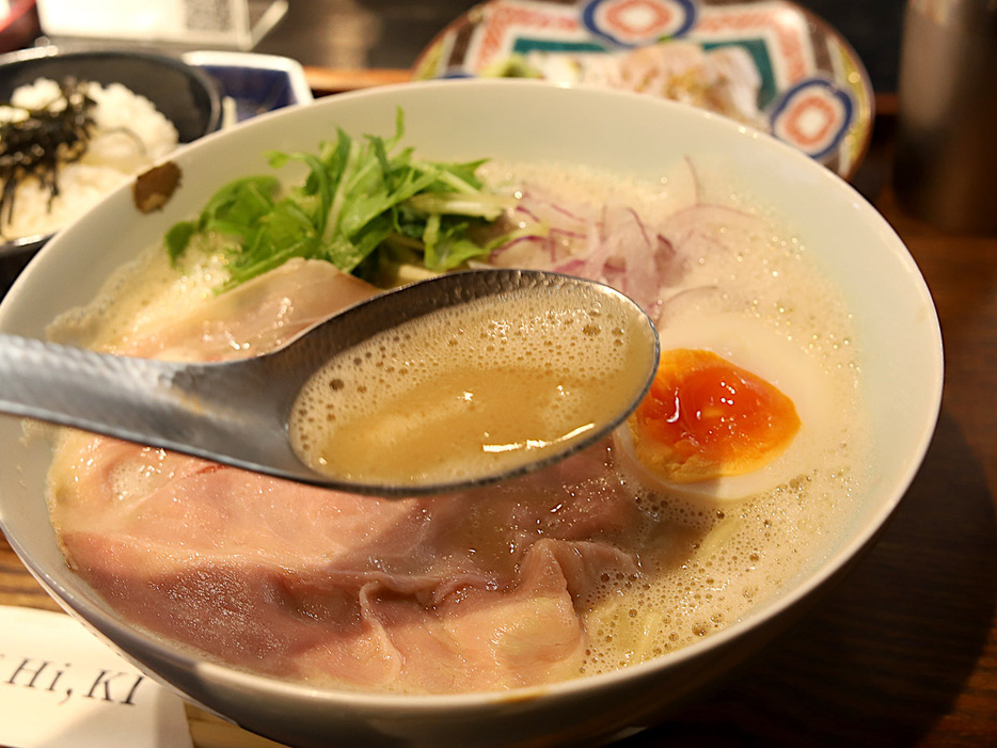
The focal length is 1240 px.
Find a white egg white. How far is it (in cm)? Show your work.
Pixel: (772, 369)
Opposite edges: (731, 499), (763, 322)
Apparent span = √((763 − 731)² + (499 − 322)²) = 180 px
Real span ≈ 4.0 cm
Depth = focal length × real span / apparent span = 1240 × 4.0 / 180 = 27.6 cm
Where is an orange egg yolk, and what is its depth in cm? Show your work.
Pixel: (709, 419)
Opposite edges: (630, 417), (798, 419)
Apparent span = √((798 − 630)² + (419 − 417)²) = 168 px
Real span ≈ 3.6 cm
Depth = focal length × real span / apparent span = 1240 × 3.6 / 168 = 26.6 cm
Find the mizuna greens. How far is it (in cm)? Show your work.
Pixel: (351, 212)
Opposite edges: (169, 232), (508, 200)
Apparent span = √((508 − 169)² + (232 − 200)²) = 341 px
Real span ≈ 8.6 cm
Depth = focal length × real span / apparent span = 1240 × 8.6 / 341 = 31.3 cm
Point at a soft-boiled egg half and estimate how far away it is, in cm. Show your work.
Pixel: (727, 410)
Opposite edges: (624, 455), (821, 371)
Apparent span = √((821 − 624)² + (455 − 371)²) = 214 px
Real span ≈ 4.5 cm
Depth = focal length × real span / apparent span = 1240 × 4.5 / 214 = 26.1 cm
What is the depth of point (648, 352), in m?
0.253
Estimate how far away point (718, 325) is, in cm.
28.7
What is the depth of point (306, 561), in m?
0.241
